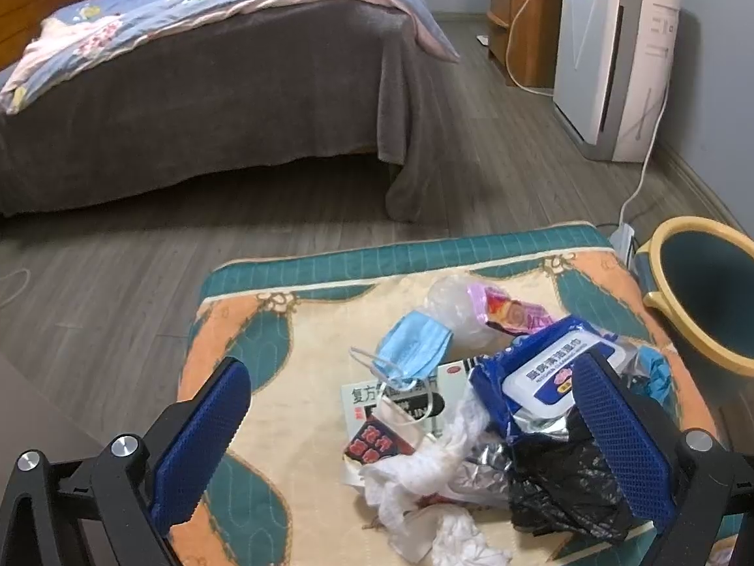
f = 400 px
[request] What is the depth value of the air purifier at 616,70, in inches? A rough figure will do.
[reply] 37
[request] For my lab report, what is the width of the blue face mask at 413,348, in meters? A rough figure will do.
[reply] 0.05
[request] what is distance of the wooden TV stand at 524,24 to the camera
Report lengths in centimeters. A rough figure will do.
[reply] 144
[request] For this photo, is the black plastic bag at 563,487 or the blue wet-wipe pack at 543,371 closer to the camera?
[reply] black plastic bag
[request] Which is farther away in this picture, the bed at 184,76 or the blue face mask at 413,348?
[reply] bed
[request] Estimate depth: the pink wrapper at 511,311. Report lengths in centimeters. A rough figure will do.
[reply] 36
